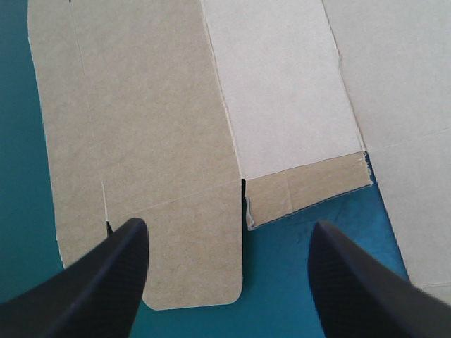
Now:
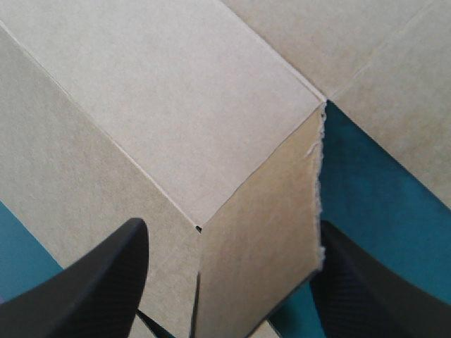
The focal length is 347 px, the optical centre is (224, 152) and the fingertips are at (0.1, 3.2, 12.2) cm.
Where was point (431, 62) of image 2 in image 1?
[425, 158]
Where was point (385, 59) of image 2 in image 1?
[405, 146]
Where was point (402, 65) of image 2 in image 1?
[411, 153]
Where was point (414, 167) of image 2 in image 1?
[389, 206]
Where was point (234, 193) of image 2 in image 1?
[280, 172]
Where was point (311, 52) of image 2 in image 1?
[371, 124]
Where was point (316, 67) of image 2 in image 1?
[369, 131]
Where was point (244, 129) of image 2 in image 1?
[311, 141]
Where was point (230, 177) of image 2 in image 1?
[285, 161]
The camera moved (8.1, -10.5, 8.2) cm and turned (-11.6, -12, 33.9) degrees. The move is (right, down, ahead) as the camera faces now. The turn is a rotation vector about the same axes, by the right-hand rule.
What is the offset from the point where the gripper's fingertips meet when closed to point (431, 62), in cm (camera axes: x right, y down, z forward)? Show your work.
Same point in image 1: (425, 158)
Lens distortion: small
Corrected for the turn = (425, 158) rotated by (11.6, 12, -33.9) degrees = (486, -78)
Disparity in y = -78 - 62 = -140 px
Pixels from centre = -78 - 152 = -230 px
Depth = (focal length * move down - pixels from centre * move ahead) / disparity = (347 * (-10.5) - (-230) * 8.2) / (-140) = (-3643.5 - (-1886)) / (-140) = -1757.5 / (-140) = 12.6 cm
Right of the camera = (x - centre x) * depth / focal length = (431 - 224) * 12.6 / 347 = 7.5 cm
Down from the camera = (y - centre y) * depth / focal length = (62 - 152) * 12.6 / 347 = -3.3 cm
Offset = (right, down, depth) - fingertips = (7.5, -3.3, 12.6) - (0.1, 3.2, 12.2) = (7.4, -6.5, 0.4) cm
Would the fingertips close on that exact spot? no
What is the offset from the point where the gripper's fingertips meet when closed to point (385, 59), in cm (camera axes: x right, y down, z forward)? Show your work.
Same point in image 1: (405, 146)
Lens distortion: small
Corrected for the turn = (405, 146) rotated by (11.6, 12, -33.9) degrees = (455, -74)
Disparity in y = -74 - 59 = -133 px
Pixels from centre = -74 - 152 = -226 px
Depth = (focal length * move down - pixels from centre * move ahead) / disparity = (347 * (-10.5) - (-226) * 8.2) / (-133) = (-3643.5 - (-1853.2)) / (-133) = -1790.3 / (-133) = 13.5 cm
Right of the camera = (x - centre x) * depth / focal length = (385 - 224) * 13.5 / 347 = 6.3 cm
Down from the camera = (y - centre y) * depth / focal length = (59 - 152) * 13.5 / 347 = -3.6 cm
Offset = (right, down, depth) - fingertips = (6.3, -3.6, 13.5) - (0.1, 3.2, 12.2) = (6.2, -6.8, 1.3) cm
Would the fingertips close on that exact spot? no
